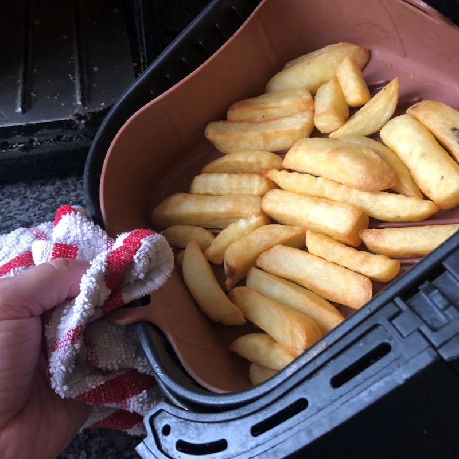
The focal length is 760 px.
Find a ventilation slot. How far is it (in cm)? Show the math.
Pixel: (361, 365)
Edge pixels: (331, 385), (389, 344)
Apparent span = √((389 - 331)² + (385 - 344)²) = 71 px
Actual span ≈ 3.0 cm
Distance = focal length × actual span / apparent span = 760 × 3.0 / 71 = 32.1 cm
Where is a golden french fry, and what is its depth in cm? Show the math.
Pixel: (356, 197)
Edge pixels: (265, 172), (432, 214)
Apparent span = √((432 - 265)² + (214 - 172)²) = 172 px
Actual span ≈ 10.0 cm
Distance = focal length × actual span / apparent span = 760 × 10.0 / 172 = 44.2 cm
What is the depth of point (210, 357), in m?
0.428
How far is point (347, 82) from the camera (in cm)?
48.8
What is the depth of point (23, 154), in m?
0.564
